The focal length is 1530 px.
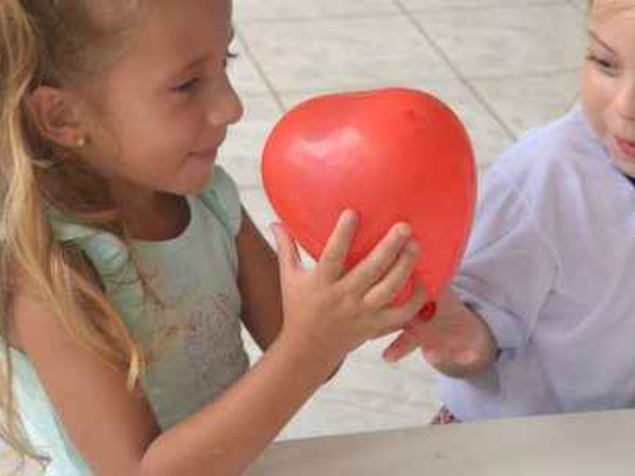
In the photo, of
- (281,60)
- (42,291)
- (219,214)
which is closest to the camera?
(42,291)

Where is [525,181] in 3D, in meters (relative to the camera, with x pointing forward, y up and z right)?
(1.24, 0.05, 0.17)

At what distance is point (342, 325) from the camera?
98cm

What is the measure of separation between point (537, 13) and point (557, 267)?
249 cm

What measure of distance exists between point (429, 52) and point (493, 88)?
0.23 meters

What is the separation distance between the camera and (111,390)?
102 cm

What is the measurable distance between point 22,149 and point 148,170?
90 millimetres

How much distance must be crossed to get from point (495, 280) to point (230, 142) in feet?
5.57

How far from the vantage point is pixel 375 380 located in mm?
2291

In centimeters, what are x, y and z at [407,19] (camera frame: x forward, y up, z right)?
(356, 51, 21)

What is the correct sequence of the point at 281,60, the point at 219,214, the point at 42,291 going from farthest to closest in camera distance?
the point at 281,60 → the point at 219,214 → the point at 42,291

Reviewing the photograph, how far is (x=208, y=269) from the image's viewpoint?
1175 mm

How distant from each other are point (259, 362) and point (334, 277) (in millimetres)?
104

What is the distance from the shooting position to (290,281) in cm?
98

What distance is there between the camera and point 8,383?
1.10 metres

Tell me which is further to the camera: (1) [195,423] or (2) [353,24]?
(2) [353,24]

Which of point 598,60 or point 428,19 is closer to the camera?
point 598,60

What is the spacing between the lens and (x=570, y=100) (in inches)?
125

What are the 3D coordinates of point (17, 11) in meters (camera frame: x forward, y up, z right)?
(1.00, 0.15, -0.19)

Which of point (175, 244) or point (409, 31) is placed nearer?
point (175, 244)

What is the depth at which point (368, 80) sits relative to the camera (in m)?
3.22

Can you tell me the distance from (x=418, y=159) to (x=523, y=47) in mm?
2598

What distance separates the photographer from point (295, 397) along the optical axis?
102 centimetres
